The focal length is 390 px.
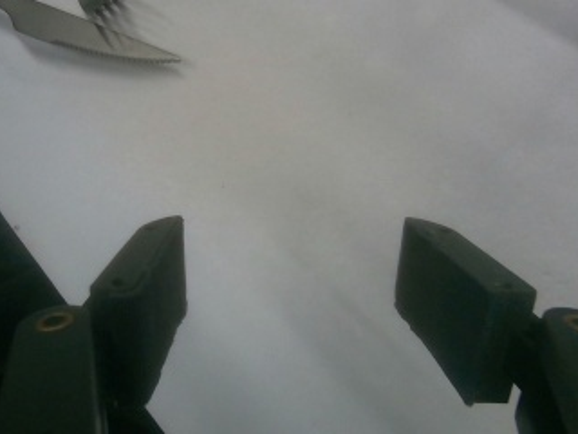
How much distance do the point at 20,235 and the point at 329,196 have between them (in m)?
0.151

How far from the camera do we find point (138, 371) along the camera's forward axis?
2.71 inches

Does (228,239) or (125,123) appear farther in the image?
(125,123)

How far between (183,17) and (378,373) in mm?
199

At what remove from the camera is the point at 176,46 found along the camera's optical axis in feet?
0.665

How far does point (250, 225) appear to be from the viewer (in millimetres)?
174

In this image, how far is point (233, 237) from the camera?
0.173 m

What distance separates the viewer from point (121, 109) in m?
0.195

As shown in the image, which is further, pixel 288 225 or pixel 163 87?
pixel 163 87

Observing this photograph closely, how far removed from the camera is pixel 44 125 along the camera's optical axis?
7.77 inches

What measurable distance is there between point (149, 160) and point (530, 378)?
6.67 inches

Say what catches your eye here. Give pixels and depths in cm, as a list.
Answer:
- knife blade (85, 33): 20.8 cm

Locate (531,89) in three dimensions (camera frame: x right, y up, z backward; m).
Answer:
(0.105, 0.055, -0.179)

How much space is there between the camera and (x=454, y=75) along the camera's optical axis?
184 millimetres

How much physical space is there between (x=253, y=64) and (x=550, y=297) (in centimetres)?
16.2

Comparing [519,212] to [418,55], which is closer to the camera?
[519,212]

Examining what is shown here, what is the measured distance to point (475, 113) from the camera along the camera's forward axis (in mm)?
178

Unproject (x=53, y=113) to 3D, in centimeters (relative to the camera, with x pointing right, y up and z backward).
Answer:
(-12.6, 5.6, -19.9)
